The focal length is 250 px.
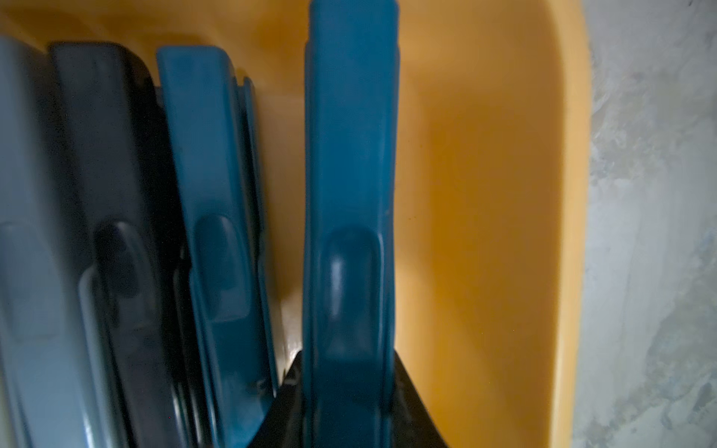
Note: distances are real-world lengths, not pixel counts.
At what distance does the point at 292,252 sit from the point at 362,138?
0.242ft

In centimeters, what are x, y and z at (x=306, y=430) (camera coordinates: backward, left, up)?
(-6.9, 1.2, -5.4)

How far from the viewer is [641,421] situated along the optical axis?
17.3 centimetres

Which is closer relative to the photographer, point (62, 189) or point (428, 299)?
point (62, 189)

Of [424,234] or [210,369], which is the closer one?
[210,369]

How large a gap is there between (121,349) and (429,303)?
0.126 metres

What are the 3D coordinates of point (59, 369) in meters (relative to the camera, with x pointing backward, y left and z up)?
(-0.075, 0.087, -0.042)

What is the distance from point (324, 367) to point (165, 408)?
61 millimetres

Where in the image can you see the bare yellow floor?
[485, 193]

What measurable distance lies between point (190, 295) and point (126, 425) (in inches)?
1.71

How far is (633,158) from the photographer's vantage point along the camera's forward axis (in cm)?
14.7

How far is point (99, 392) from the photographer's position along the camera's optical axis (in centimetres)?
7.7

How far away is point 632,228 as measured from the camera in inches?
6.03

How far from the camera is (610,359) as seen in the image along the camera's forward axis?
0.532 ft

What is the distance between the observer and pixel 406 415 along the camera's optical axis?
6.4 cm

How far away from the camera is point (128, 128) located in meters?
0.075

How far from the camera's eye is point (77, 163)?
7.3 cm

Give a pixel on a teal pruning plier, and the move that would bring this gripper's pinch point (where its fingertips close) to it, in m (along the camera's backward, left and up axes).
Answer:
(349, 193), offset (0.034, 0.001, 0.056)

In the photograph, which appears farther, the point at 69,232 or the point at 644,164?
the point at 644,164
